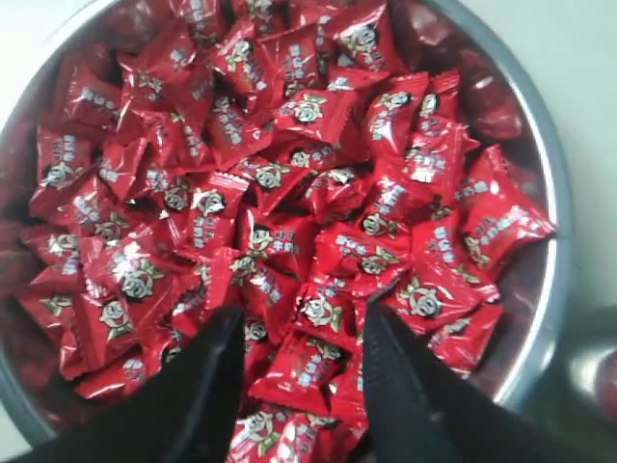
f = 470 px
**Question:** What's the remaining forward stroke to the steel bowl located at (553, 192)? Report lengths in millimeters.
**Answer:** 62 mm.

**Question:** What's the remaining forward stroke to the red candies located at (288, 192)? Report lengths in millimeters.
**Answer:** 94 mm.

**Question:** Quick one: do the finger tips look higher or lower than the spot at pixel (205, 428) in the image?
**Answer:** Higher.

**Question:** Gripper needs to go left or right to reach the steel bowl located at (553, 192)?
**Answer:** Right.

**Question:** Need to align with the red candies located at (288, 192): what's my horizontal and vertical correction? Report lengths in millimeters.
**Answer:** Left by 6 mm, up by 8 mm.

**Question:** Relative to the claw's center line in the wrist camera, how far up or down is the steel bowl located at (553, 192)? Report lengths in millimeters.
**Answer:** Up by 18 mm.

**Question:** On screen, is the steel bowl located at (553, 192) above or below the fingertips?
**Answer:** Above.

